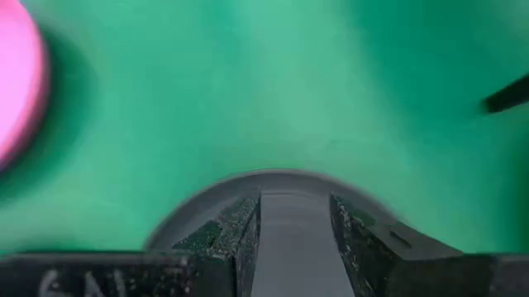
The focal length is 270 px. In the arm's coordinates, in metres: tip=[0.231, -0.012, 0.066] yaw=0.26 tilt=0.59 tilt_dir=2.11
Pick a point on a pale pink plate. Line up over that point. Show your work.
Pale pink plate: pixel (22, 67)
Going straight down, the gripper lands at: (301, 199)
Error right in the image ~ -0.223 m
Error up in the image ~ 0.107 m
Image right, in the arm's axes = (cos(yaw), sin(yaw)) = (cos(0.26), sin(0.26)) = (0.966, 0.257)
Image up, in the arm's axes = (-sin(yaw), cos(yaw)) = (-0.257, 0.966)
Move = error right * image right + error up * image up = -0.223 * (0.966, 0.257) + 0.107 * (-0.257, 0.966) = (-0.243, 0.046) m
Target = tip + move = (0.231, -0.012) + (-0.243, 0.046) = (-0.012, 0.034) m
Length of the move = sqrt((-0.243)**2 + 0.046**2) = 0.247 m
Lined up to begin with (within 0.02 m)? 0.247 >= 0.02, so no
